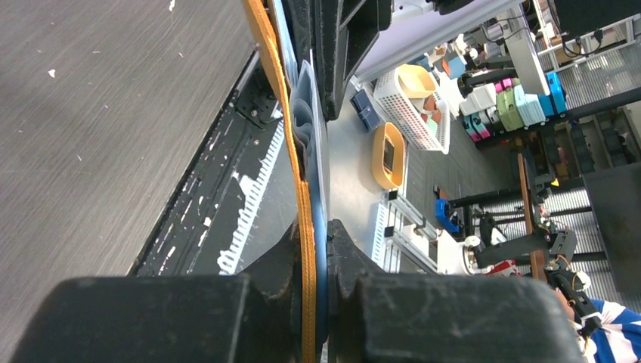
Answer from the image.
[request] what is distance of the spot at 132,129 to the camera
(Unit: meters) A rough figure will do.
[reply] That's 0.44 m.
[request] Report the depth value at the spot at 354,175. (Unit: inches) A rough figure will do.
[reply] I'd estimate 32 in.
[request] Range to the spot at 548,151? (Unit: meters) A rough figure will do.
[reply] The camera is 4.49 m from the spot at 548,151.
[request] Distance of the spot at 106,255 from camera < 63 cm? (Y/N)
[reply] Y
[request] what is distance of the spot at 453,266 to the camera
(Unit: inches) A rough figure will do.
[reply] Roughly 40 in.
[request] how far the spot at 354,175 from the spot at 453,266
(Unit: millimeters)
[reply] Around 469 mm, point to point.
